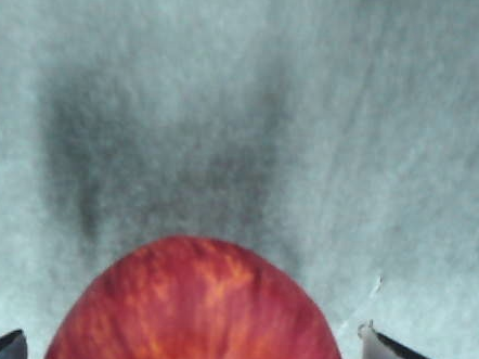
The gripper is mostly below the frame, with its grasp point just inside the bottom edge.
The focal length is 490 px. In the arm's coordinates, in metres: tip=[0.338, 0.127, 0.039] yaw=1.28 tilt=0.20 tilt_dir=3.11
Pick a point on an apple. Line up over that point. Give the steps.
Apple: pixel (194, 358)
Where the gripper would land: (201, 342)
Error right in the picture ≈ 0.001 m
Error up in the picture ≈ 0.012 m (as if seen from straight overhead; perspective puts the point's pixel below the landing spot)
Picture right, in the arm's axes = (cos(yaw), sin(yaw)) = (cos(1.28), sin(1.28)) = (0.287, 0.958)
Picture up, in the arm's axes = (-sin(yaw), cos(yaw)) = (-0.958, 0.287)
Move = error right × picture right + error up × picture up = 0.001 × (0.287, 0.958) + 0.012 × (-0.958, 0.287) = (-0.011, 0.004) m
New position = tip + move = (0.338, 0.127) + (-0.011, 0.004) = (0.327, 0.131) m
Distance to move = √((-0.011)² + 0.004²) = 0.012 m
Lined up before the move (within 0.02 m)? 0.012 < 0.02, so yes
